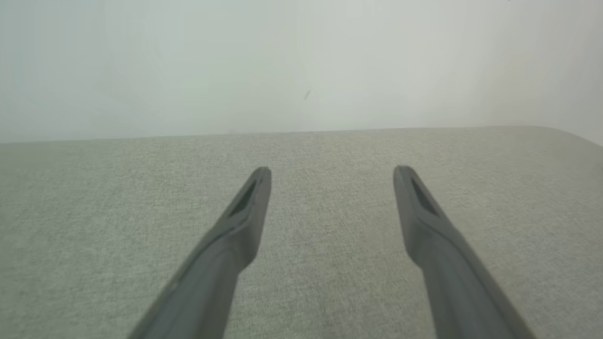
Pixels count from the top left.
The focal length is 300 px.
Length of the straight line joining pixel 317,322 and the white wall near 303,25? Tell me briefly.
It comes to 16.8 inches.
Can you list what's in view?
A grey textured surface, a pale wall, two gripper fingers.
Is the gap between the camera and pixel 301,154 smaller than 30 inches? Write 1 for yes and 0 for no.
1
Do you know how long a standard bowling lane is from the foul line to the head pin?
It is 60 feet, or about 18.3 metres.
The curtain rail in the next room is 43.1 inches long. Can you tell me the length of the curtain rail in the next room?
43.1 inches.
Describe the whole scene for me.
A wide, grey, finely textured surface fills most of the view, with a plain pale wall behind it. Two dark gripper fingers reach in from the bottom, and nothing is between them. The surface looks bare.
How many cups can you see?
I can't see any cups here.
